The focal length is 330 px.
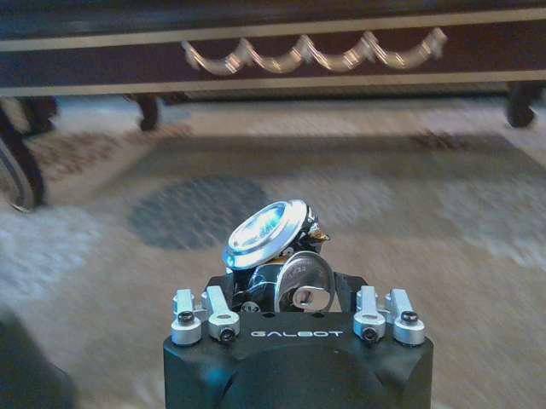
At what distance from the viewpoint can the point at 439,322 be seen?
52.5 cm

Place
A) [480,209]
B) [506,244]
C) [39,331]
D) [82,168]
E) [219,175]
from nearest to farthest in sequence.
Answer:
[39,331], [506,244], [480,209], [219,175], [82,168]

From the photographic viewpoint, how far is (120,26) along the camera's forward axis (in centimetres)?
61.9

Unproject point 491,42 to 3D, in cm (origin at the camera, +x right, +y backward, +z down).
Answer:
(36.3, -53.8, -26.8)

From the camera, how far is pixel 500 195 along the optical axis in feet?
2.81

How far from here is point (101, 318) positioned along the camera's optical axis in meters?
0.57

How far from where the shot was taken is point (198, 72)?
0.64 meters

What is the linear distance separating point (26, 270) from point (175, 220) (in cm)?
32.7

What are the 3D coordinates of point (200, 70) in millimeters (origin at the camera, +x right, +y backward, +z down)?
(-132, -641, -263)

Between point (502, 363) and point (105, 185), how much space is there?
1.07 m

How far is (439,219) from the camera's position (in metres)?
0.78

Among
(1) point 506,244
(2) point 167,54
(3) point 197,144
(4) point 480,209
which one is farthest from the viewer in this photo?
(3) point 197,144

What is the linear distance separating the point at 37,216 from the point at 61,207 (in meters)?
0.06

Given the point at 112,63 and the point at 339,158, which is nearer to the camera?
the point at 112,63

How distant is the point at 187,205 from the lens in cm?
91.2

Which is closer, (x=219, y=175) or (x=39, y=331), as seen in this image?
(x=39, y=331)

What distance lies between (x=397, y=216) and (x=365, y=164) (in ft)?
1.06

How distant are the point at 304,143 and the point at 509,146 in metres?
0.71

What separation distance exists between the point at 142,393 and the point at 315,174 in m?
0.76

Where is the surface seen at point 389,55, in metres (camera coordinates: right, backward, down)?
(0.210, -0.576, -0.263)

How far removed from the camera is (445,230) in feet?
2.42

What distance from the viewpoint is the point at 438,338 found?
49.8 cm

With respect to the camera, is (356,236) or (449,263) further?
(356,236)
